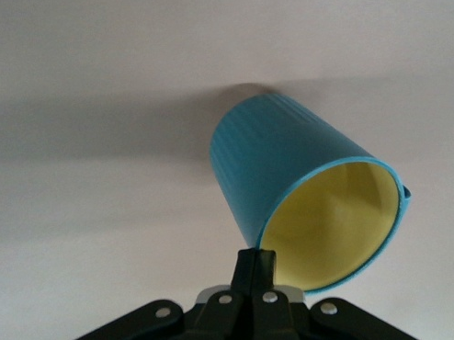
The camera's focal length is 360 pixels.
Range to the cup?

22.9 centimeters.

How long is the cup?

12.0 centimeters.

